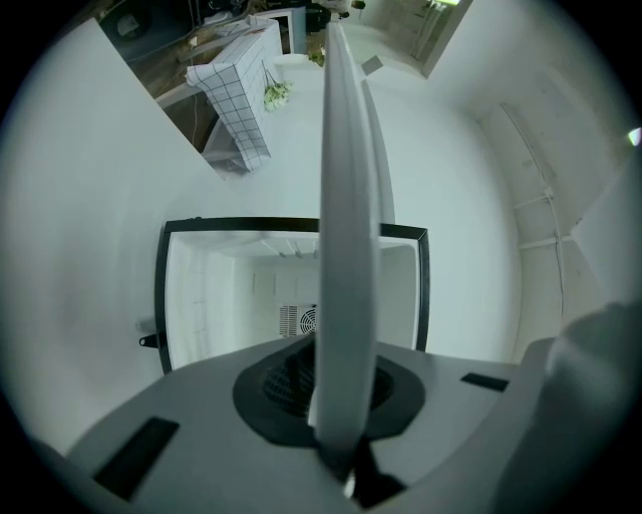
The spot at (290, 356) is how far from the camera?
(A) 7.5 cm
(B) 3.9 cm
A
Which is nearer in depth, the spot at (248, 340) or the spot at (378, 394)?
(A) the spot at (248, 340)
(B) the spot at (378, 394)
B
depth of the spot at (349, 168)
(A) 3.4 cm
(B) 35.7 cm
(C) 7.5 cm
(D) 16.4 cm
C
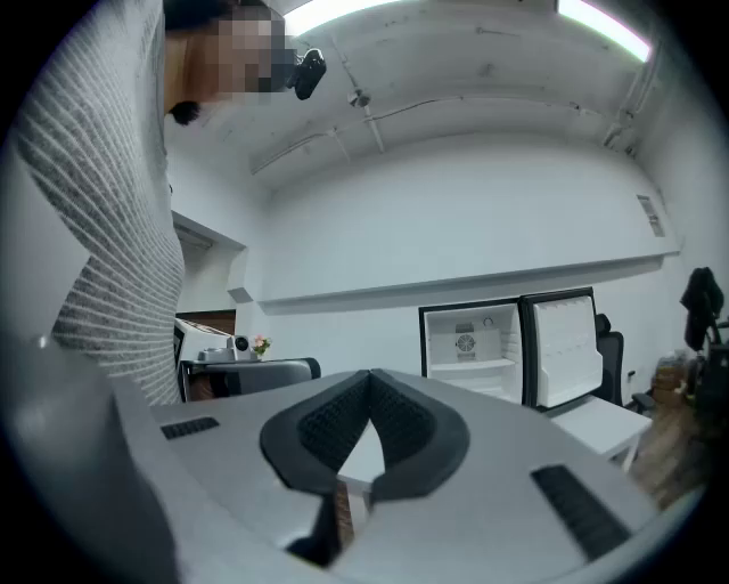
The spot at (422, 295) is how far from the camera?
(A) 197.1 cm
(B) 135.3 cm
(C) 287.3 cm
B
Which is nearer in depth, the spot at (280, 313) or the spot at (425, 273)?
(A) the spot at (280, 313)
(B) the spot at (425, 273)
B
depth of the spot at (345, 128)
(A) 268.7 cm
(B) 521.4 cm
(C) 71.3 cm
(D) 138.4 cm
D
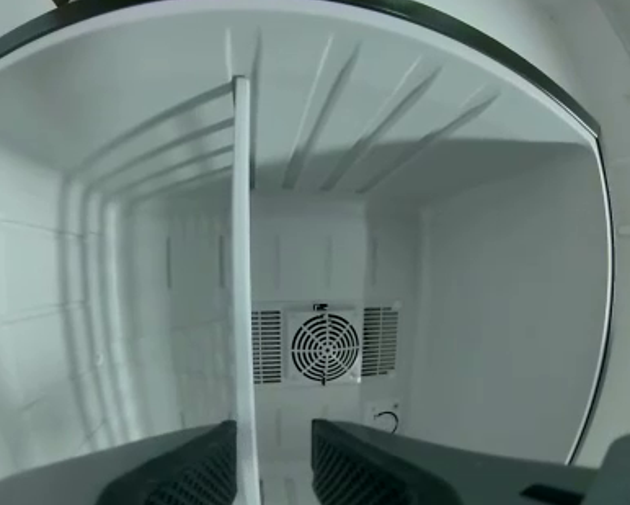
The spot at (418, 337) is how far from the camera?
(A) 62.3 cm
(B) 31.2 cm
(C) 15.6 cm
B
Which is nearer in depth, the spot at (121, 110) or the spot at (341, 350)?
(A) the spot at (121, 110)
(B) the spot at (341, 350)
A
depth of the spot at (390, 404)
(A) 75.9 cm
(B) 29.8 cm
(C) 47.6 cm
B
